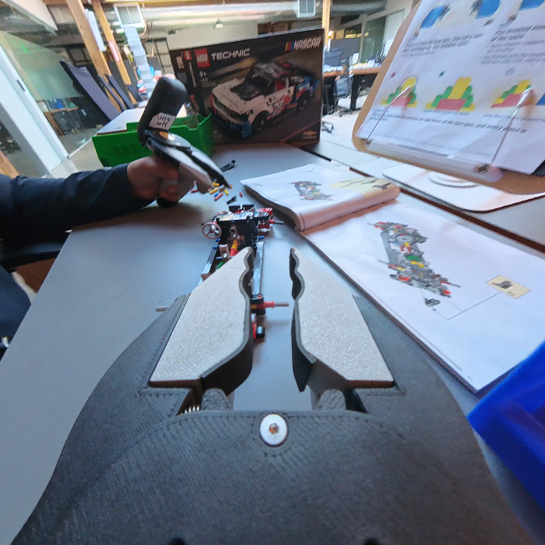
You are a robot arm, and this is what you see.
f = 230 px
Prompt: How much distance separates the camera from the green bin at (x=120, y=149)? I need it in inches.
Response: 23.9 inches.

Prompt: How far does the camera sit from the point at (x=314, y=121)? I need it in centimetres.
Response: 73.0 centimetres.

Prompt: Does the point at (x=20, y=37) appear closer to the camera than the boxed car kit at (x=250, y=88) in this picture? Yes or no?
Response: No.

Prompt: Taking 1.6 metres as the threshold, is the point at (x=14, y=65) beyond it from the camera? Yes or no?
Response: Yes.

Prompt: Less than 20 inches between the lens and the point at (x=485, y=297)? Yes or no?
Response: Yes.

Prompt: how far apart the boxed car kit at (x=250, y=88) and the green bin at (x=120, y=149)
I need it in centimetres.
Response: 42.6 centimetres.

